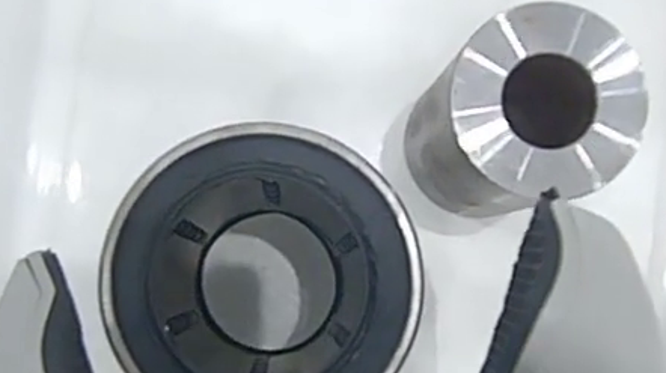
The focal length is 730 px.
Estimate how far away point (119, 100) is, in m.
0.183
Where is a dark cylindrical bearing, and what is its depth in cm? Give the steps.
Pixel: (262, 260)
Edge pixels: (101, 283), (421, 283)
Size in the image = 421 - 101 = 320 px
Physical size ~ 5.0 cm
Distance = focal length * physical size / size in the image = 730 * 5.0 / 320 = 11.4 cm
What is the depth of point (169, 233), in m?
0.115
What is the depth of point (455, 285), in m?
0.184
